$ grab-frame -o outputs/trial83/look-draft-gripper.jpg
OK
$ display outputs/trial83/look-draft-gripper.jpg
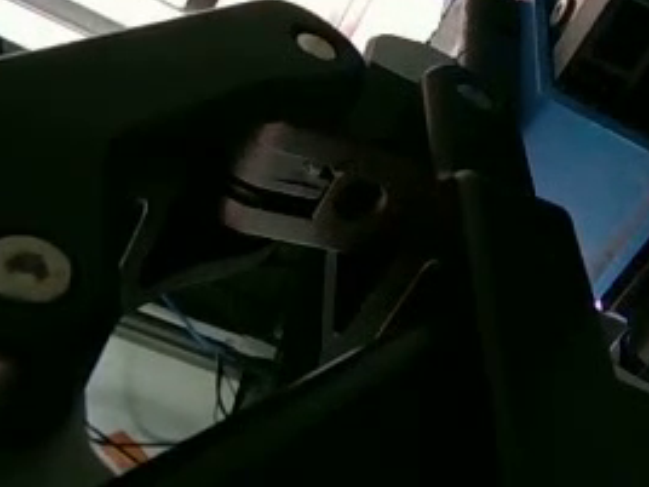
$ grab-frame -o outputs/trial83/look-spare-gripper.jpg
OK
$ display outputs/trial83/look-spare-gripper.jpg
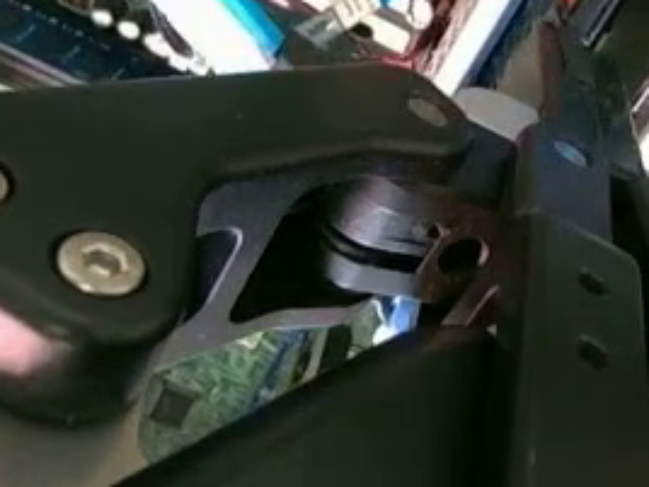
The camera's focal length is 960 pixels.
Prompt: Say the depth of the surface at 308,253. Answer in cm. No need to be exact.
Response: 11

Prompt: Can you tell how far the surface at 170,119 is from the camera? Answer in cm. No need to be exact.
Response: 9

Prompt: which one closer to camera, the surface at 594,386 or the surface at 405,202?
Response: surface at 594,386

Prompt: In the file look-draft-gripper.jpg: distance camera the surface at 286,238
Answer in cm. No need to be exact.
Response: 11

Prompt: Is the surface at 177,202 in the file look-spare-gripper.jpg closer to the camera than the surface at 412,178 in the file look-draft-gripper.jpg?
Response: yes

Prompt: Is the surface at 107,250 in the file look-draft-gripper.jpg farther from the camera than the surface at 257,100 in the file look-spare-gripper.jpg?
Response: no

